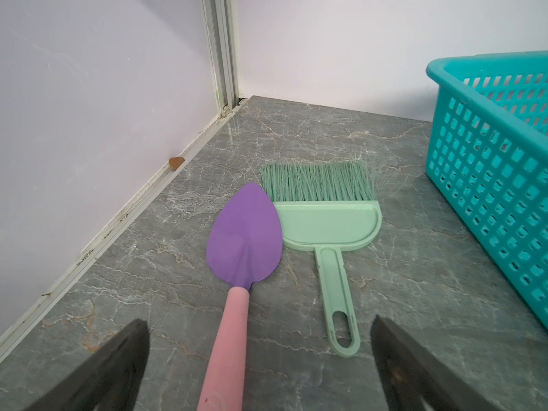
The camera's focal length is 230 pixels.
Can you tell how far the purple trowel near (244, 234) is from the camera?
1) 33.3 cm
2) 22.4 cm
2
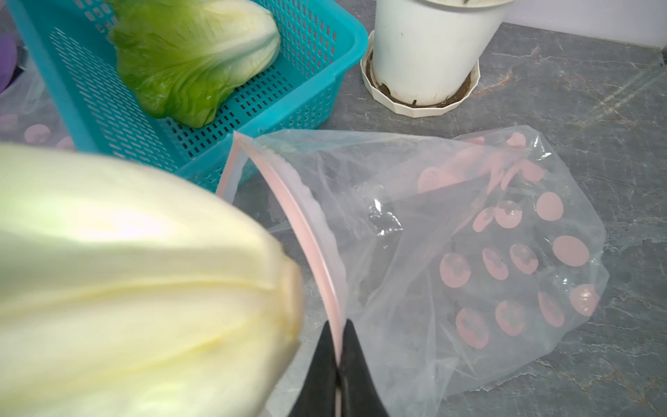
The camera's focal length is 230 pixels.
Can you tell how far the grey table near (594, 90) is from the camera?
1) 100.9 cm
2) 58.0 cm
3) 33.4 cm
3
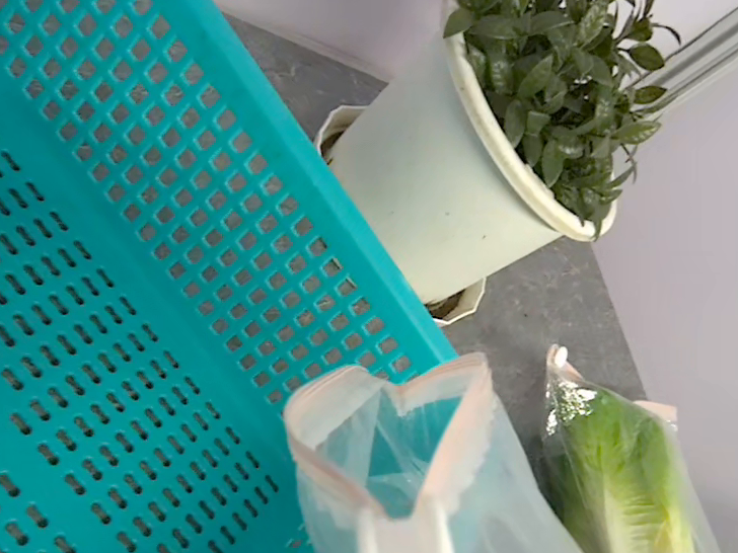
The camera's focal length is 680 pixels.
Can you tell how far the spot at pixel (404, 552) is from the camera?
1) 4.5 cm
2) 9.3 cm
3) 2.2 cm
2
